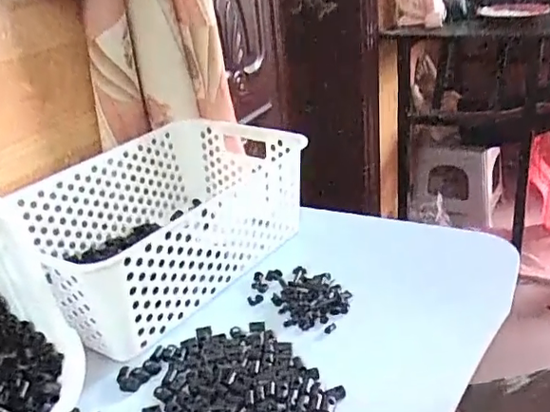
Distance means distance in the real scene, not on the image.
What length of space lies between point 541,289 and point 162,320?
130.2 cm

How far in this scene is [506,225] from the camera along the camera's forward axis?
1.924m

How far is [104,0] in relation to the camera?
63.3 centimetres

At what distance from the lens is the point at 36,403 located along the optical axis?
430 mm

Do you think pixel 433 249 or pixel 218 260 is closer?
pixel 218 260

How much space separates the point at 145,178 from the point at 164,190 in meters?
0.033

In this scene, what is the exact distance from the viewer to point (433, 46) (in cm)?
152.0

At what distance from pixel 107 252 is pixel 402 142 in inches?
43.52

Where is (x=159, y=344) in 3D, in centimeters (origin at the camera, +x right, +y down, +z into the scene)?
(-10.4, 12.4, 51.8)

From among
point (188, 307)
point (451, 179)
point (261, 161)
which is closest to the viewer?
point (188, 307)

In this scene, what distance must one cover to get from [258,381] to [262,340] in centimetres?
5.1

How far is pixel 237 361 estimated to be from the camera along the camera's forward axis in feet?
1.585

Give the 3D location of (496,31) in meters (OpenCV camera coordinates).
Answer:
(0.544, -0.429, 1.393)

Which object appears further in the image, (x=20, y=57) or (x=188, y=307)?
(x=20, y=57)

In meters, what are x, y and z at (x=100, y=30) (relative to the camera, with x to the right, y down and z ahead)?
(-0.195, -0.196, 0.647)

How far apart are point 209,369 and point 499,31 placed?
1.249 meters

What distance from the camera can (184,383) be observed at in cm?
47.1

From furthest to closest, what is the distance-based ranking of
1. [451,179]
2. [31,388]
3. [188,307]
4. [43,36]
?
[451,179] > [43,36] > [188,307] > [31,388]

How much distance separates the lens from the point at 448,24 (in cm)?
151.1

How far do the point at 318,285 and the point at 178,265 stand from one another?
0.466ft

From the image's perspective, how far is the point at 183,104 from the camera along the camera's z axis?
719 millimetres

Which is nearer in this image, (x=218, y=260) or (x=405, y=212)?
(x=218, y=260)

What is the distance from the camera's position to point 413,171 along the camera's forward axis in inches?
67.10
